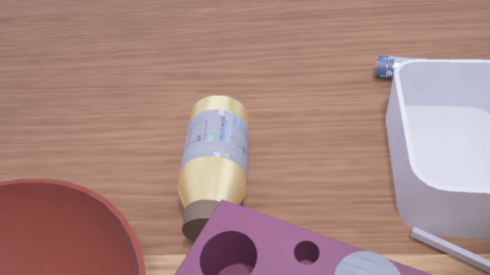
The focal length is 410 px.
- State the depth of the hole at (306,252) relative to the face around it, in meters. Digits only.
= 0.020
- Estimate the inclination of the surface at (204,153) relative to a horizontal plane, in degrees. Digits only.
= 6
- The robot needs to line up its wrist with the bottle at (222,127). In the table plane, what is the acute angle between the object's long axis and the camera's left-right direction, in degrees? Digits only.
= 88
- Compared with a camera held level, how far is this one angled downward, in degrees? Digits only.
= 46
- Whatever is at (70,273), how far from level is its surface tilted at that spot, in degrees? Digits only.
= 29
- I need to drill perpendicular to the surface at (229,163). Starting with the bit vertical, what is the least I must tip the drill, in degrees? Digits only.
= 38
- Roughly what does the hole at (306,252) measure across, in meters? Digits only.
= 0.012
